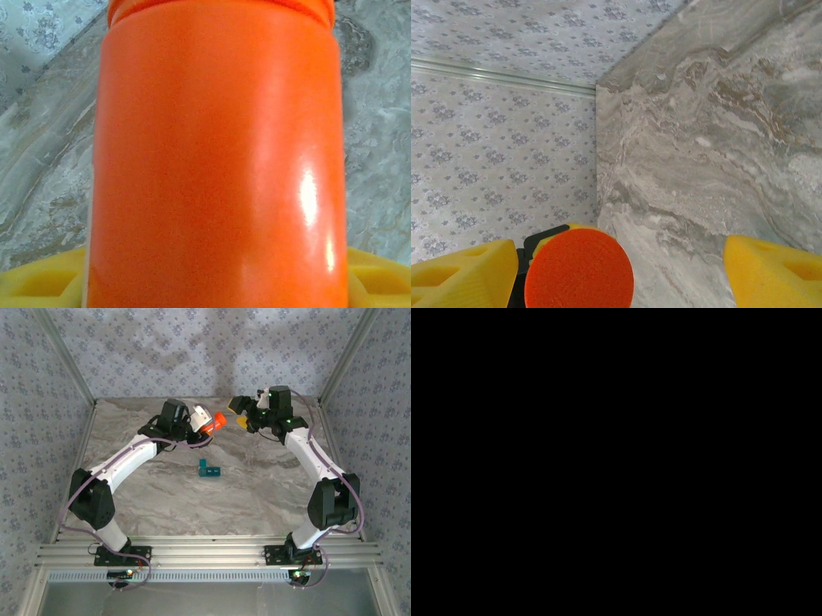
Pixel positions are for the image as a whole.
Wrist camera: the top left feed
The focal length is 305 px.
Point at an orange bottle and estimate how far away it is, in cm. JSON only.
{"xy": [216, 148], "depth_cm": 5.2}
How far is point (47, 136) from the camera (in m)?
0.395
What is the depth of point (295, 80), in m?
0.056
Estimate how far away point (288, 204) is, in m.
0.053
